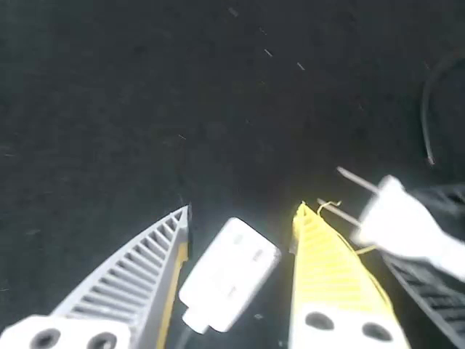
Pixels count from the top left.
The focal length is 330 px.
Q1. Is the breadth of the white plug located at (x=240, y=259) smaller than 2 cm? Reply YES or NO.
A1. NO

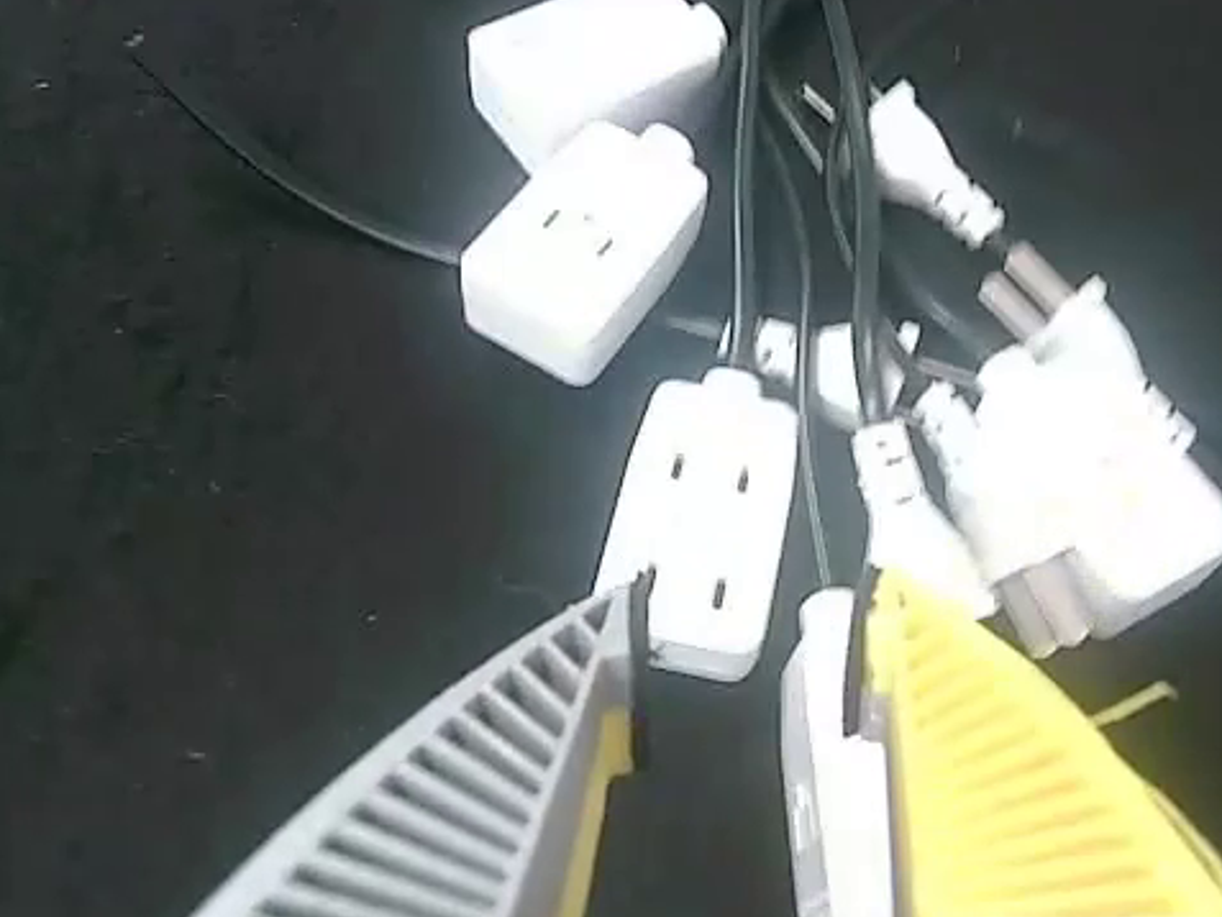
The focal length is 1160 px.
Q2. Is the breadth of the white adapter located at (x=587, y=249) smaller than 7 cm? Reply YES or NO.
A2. YES

